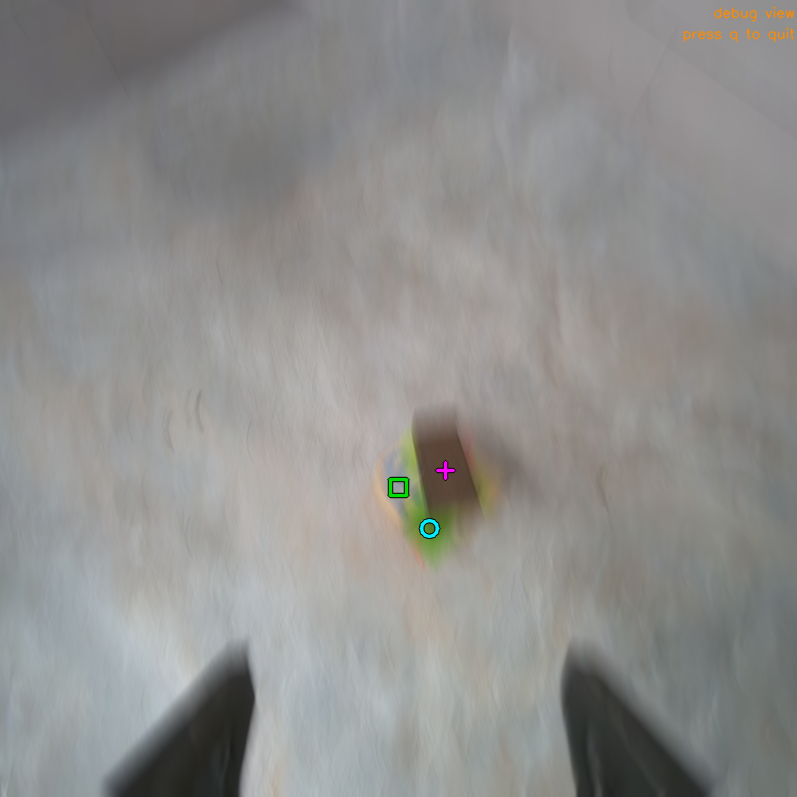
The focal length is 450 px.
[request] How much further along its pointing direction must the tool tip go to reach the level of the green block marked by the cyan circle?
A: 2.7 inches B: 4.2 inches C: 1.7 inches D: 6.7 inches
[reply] D
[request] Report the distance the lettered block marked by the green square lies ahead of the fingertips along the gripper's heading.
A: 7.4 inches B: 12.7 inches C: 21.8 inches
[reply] A
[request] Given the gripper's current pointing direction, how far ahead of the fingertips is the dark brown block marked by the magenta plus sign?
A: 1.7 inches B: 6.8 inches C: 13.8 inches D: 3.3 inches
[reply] B
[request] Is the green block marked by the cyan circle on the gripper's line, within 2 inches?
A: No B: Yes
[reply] A
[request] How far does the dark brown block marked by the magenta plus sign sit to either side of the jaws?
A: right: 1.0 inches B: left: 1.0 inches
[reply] A
